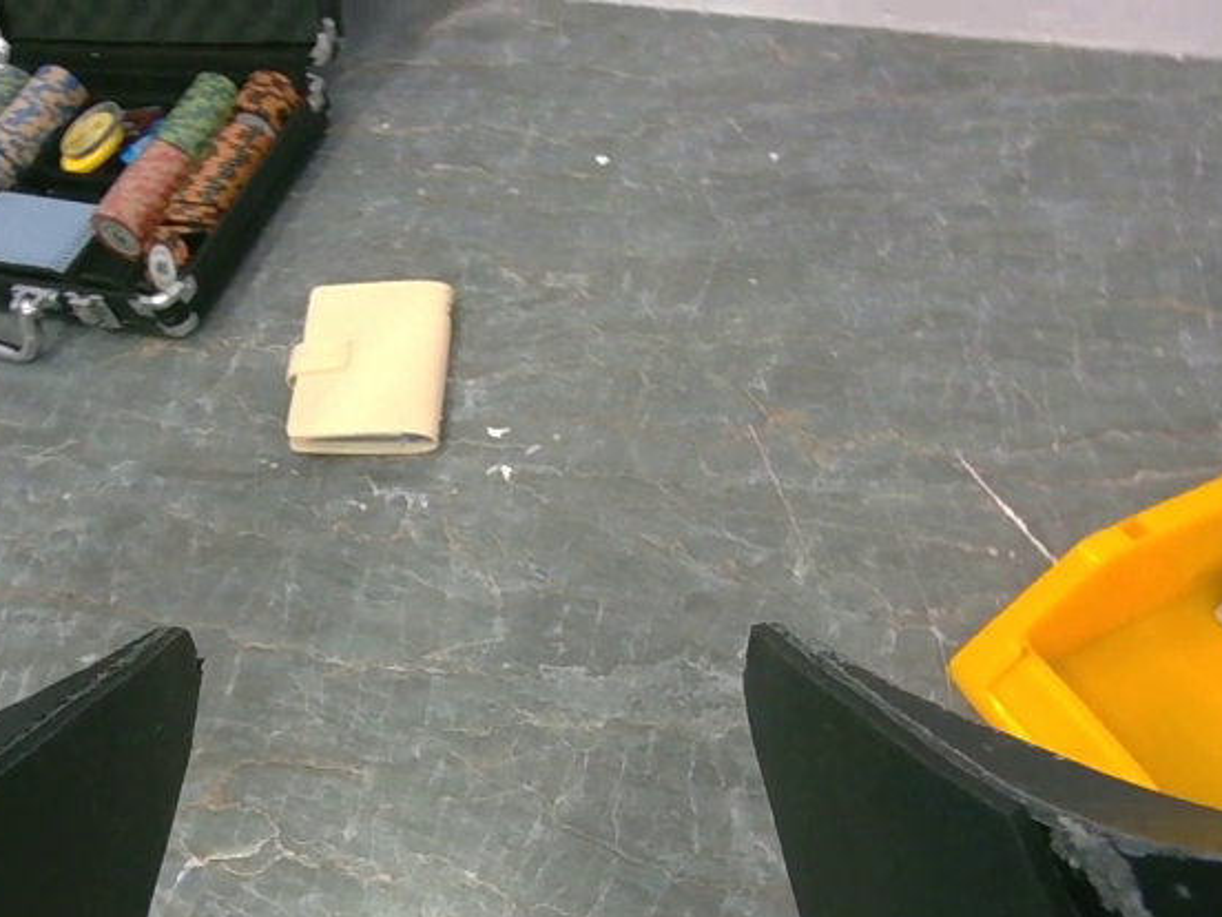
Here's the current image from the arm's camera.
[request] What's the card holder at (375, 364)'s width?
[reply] 3.2 inches
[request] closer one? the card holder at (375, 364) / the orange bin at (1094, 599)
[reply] The orange bin
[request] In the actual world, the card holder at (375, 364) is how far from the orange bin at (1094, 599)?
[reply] 13.0 inches
